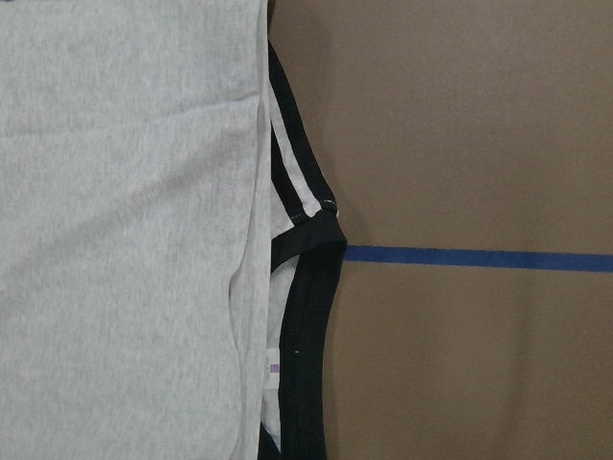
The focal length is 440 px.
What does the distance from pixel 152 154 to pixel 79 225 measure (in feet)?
0.245

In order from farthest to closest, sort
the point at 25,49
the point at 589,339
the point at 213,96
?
the point at 25,49, the point at 213,96, the point at 589,339

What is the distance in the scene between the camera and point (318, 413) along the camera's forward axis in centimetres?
27.4

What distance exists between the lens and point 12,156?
0.326 metres

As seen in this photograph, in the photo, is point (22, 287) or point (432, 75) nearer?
point (432, 75)

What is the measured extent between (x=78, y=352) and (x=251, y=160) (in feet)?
0.590

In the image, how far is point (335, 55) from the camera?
28.8 cm

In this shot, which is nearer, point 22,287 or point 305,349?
point 305,349

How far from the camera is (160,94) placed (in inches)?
11.80

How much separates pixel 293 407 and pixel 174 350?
8.6 centimetres

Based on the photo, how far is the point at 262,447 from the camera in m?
0.280

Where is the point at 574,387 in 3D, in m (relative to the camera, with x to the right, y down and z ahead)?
(0.151, 0.090, 0.250)

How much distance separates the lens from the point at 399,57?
0.279 m

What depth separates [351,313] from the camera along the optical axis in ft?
0.906

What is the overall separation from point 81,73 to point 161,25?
0.070m

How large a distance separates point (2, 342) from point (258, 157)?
0.758 feet

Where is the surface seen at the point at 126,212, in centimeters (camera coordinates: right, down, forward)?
(-12.5, -1.1, 30.5)

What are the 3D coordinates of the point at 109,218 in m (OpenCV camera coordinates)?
(-0.137, -0.007, 0.307)

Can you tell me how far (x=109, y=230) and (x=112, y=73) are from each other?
0.111 m

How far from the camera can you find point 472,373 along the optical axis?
0.857 feet

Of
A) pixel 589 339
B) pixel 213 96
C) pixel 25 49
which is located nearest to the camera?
pixel 589 339

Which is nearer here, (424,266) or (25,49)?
(424,266)

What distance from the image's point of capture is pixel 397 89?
27.8cm
